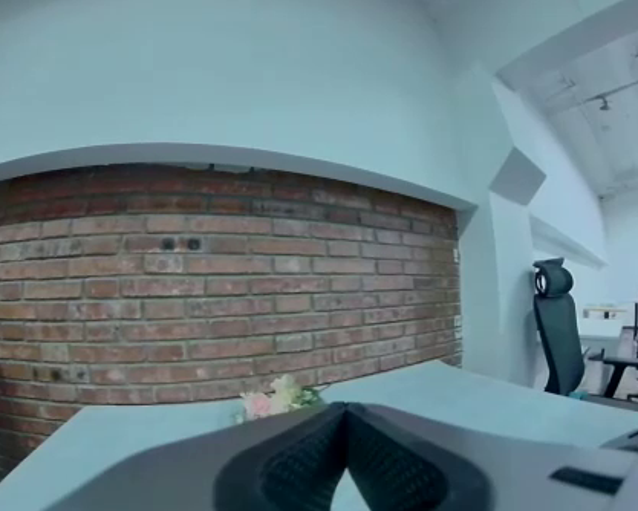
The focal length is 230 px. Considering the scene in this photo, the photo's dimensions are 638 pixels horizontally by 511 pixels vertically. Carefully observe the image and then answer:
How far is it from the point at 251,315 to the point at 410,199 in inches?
29.54

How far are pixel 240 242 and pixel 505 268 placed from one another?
1.017 metres

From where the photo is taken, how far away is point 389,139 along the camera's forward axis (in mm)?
741

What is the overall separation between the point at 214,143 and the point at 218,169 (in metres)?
0.132

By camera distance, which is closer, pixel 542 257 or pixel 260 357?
pixel 260 357

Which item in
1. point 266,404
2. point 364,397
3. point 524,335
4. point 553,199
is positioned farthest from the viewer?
point 553,199

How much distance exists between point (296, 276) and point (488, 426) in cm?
63.0

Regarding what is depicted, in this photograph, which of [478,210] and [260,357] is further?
[478,210]

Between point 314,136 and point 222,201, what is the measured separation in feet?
1.046

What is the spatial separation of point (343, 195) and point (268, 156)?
29.2 centimetres

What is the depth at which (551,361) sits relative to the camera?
0.598 meters

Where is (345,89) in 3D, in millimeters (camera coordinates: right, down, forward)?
(74, -569, 716)

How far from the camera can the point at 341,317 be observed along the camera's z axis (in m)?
0.720

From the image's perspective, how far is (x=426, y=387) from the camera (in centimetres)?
56.2

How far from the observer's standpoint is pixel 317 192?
0.770 m

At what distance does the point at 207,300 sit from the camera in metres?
0.602

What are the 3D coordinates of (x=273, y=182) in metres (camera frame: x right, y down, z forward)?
(-0.145, -0.229, 0.725)

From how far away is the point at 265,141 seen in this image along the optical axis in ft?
1.944

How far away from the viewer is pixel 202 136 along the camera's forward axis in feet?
1.772

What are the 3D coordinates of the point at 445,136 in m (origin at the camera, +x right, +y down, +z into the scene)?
(0.525, -0.528, 0.867)

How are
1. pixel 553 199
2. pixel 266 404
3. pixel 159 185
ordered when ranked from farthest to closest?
1. pixel 553 199
2. pixel 159 185
3. pixel 266 404

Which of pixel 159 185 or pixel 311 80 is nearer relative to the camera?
pixel 159 185

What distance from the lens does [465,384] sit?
536mm
